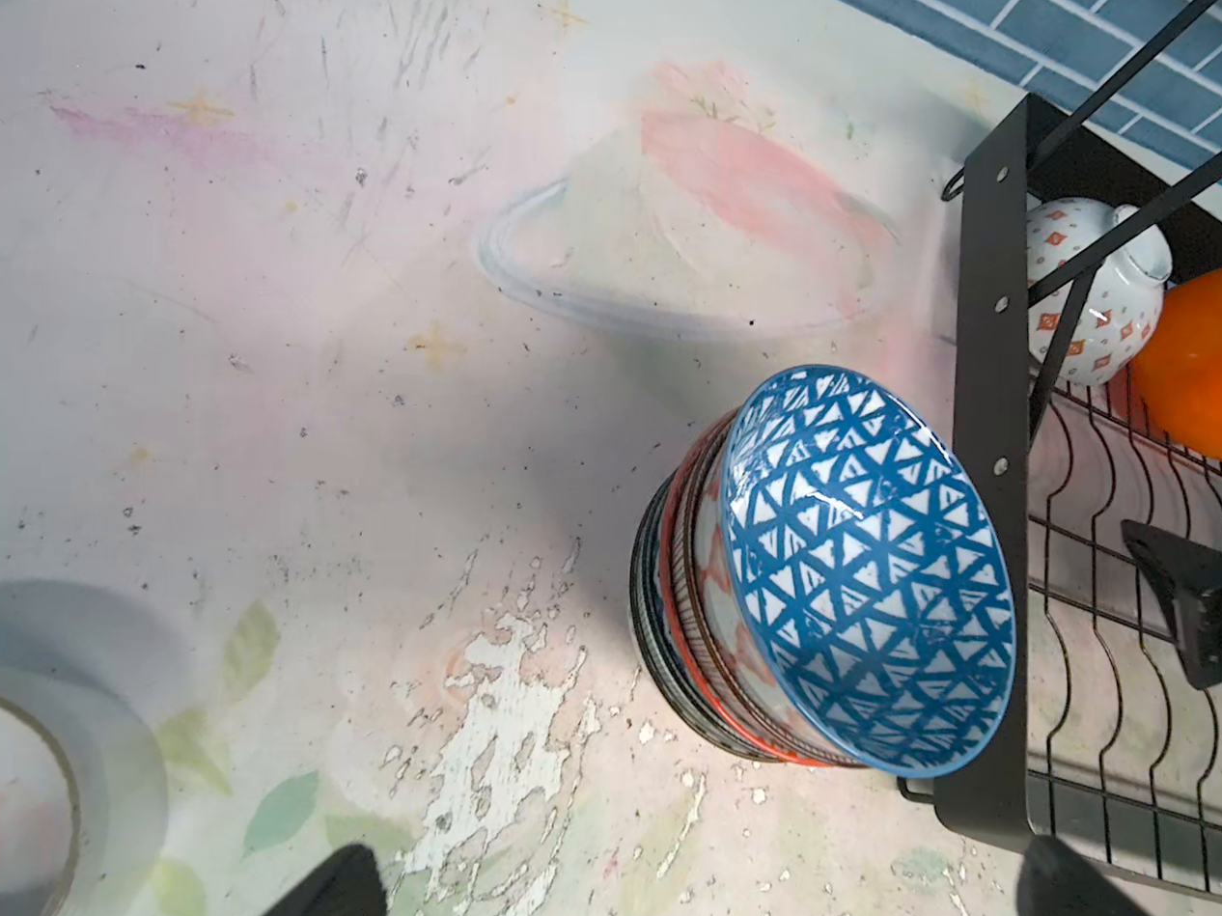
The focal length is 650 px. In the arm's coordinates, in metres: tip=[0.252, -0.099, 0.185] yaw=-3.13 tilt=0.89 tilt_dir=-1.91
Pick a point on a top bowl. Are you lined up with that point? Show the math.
Top bowl: at (869, 573)
Going straight down, the gripper lands at: (502, 795)
Gap right in the image ≈ 0.114 m
Gap up in the image ≈ 0.072 m
Image right, in the arm's axes = (cos(yaw), sin(yaw)) = (cos(-3.13), sin(-3.13)) = (-1.000, -0.012)
Image up, in the arm's axes = (-sin(yaw), cos(yaw)) = (0.012, -1.000)
Move = gap right × image right + gap up × image up = 0.114 × (-1.000, -0.012) + 0.072 × (0.012, -1.000) = (-0.113, -0.073) m
Target = tip + move = (0.252, -0.099) + (-0.113, -0.073) = (0.139, -0.172) m
Length of the move = √((-0.113)² + (-0.073)²) = 0.135 m
Lined up (within 0.02 m)? 0.135 ≥ 0.02, so no
